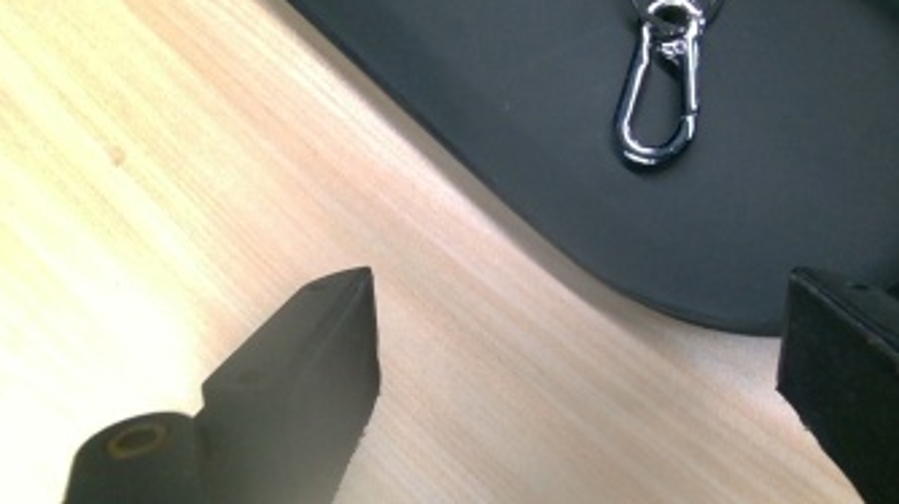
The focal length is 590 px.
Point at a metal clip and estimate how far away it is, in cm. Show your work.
Pixel: (674, 22)
Endpoints: (629, 77), (695, 85)
Apparent size = √((695 - 629)² + (85 - 77)²) = 66 px
True size ≈ 1.9 cm
Distance from the camera = focal length × true size / apparent size = 590 × 1.9 / 66 = 17.0 cm
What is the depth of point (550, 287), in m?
0.172
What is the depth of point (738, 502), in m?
0.164
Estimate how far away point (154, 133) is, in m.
0.187
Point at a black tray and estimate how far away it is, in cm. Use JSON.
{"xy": [889, 154], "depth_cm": 16.2}
